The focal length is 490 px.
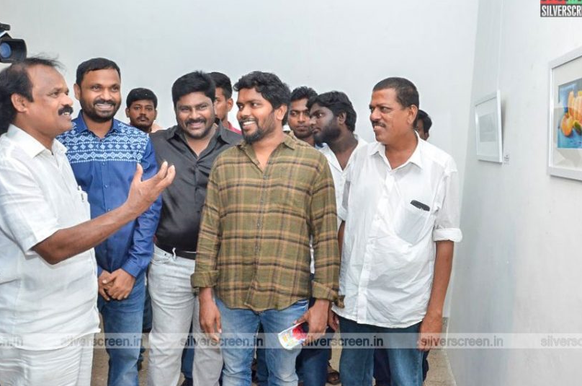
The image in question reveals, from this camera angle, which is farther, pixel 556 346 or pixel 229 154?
pixel 229 154

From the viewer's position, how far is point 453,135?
11.2 ft

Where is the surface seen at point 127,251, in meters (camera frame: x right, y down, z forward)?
(-0.67, 0.24, 2.00)

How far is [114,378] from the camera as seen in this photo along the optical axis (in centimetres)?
208

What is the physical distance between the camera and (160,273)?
209 cm

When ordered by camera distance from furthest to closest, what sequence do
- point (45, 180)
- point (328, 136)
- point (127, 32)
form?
point (127, 32) → point (328, 136) → point (45, 180)

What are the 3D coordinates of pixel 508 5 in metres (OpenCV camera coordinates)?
(1.05, -0.91, 2.38)

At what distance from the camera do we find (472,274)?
267 cm

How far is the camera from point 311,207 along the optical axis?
1830mm

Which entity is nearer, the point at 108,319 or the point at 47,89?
the point at 47,89

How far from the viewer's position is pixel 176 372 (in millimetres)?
2187

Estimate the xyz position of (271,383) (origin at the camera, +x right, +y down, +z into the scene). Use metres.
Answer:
(-0.07, 0.74, 1.91)

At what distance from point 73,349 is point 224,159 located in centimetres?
82

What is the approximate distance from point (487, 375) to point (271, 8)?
109 inches

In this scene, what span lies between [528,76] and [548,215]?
0.63 metres

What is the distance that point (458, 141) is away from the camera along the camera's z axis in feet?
11.2

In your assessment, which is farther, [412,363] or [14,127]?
[412,363]

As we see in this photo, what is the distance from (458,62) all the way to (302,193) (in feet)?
6.97

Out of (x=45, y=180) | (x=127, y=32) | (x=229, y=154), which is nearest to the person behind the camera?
(x=45, y=180)

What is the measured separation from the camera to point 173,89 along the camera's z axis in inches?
84.5

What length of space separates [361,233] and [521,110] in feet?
2.68

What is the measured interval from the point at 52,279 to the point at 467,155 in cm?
270

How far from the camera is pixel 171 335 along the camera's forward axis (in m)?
2.11
